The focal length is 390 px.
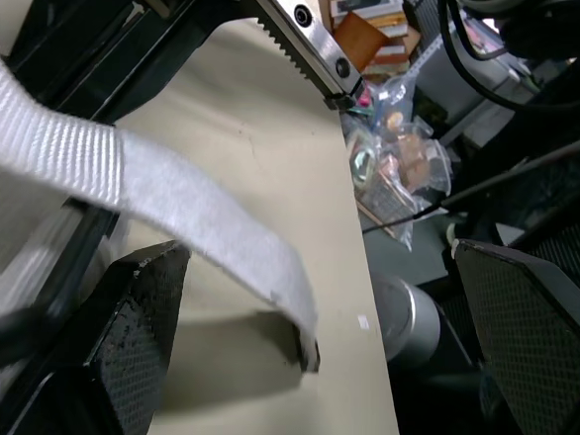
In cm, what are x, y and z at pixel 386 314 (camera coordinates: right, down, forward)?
(7.9, 8.0, 31.7)

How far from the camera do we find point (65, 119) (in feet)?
0.20

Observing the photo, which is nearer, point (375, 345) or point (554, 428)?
point (554, 428)

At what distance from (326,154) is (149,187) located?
0.15m

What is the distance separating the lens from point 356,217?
194 millimetres

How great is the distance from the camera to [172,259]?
3.47 inches

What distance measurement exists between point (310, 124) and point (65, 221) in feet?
0.57

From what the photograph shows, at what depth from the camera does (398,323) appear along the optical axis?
1.019 feet

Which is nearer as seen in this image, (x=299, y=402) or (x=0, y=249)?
(x=0, y=249)

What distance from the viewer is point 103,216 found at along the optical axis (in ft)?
0.21

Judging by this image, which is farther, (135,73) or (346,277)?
(346,277)

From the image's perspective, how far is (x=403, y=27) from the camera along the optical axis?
1.09m

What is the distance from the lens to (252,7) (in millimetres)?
109

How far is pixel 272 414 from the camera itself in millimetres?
114

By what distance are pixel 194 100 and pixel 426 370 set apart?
0.868 feet

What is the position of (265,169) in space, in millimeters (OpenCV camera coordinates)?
(-11, -22, 177)

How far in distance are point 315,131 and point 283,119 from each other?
0.82 inches
